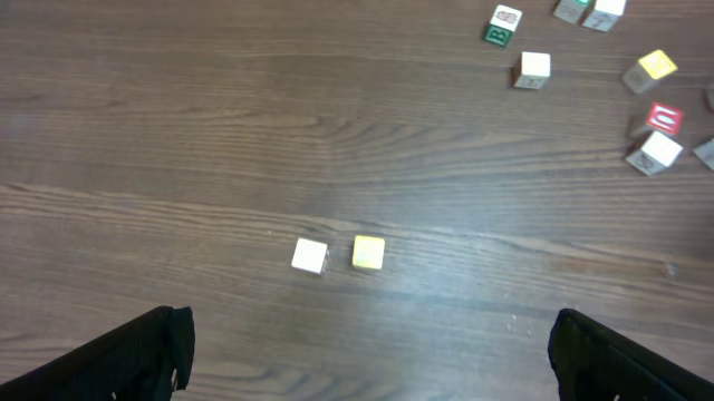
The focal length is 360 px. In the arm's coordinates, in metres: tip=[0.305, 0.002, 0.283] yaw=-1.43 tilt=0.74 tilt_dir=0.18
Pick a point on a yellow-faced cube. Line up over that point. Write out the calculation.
Yellow-faced cube: at (368, 253)
Where the gripper would land: (366, 313)
Gap right in the picture ≈ 0.002 m
Gap up in the picture ≈ 0.058 m
Picture right, in the arm's axes = (cos(yaw), sin(yaw)) = (cos(-1.43), sin(-1.43)) = (0.140, -0.990)
Picture up, in the arm's axes = (-sin(yaw), cos(yaw)) = (0.990, 0.140)
Move = gap right × picture right + gap up × picture up = 0.002 × (0.140, -0.990) + 0.058 × (0.990, 0.140) = (0.058, 0.006) m
New position = tip + move = (0.305, 0.002) + (0.058, 0.006) = (0.363, 0.008) m
Length of the move = √(0.058² + 0.006²) = 0.058 m
Lined up before the move (within 0.02 m)? 0.058 ≥ 0.02, so no
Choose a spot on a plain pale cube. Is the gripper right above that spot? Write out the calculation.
Plain pale cube: at (309, 255)
Where the gripper would land: (366, 313)
Gap right in the picture ≈ -0.057 m
Gap up in the picture ≈ 0.056 m
Picture right, in the arm's axes = (cos(yaw), sin(yaw)) = (cos(-1.43), sin(-1.43)) = (0.140, -0.990)
Picture up, in the arm's axes = (-sin(yaw), cos(yaw)) = (0.990, 0.140)
Move = gap right × picture right + gap up × picture up = -0.057 × (0.140, -0.990) + 0.056 × (0.990, 0.140) = (0.047, 0.064) m
New position = tip + move = (0.305, 0.002) + (0.047, 0.064) = (0.352, 0.066) m
Length of the move = √(0.047² + 0.064²) = 0.079 m
Lined up (within 0.02 m)? 0.079 ≥ 0.02, so no
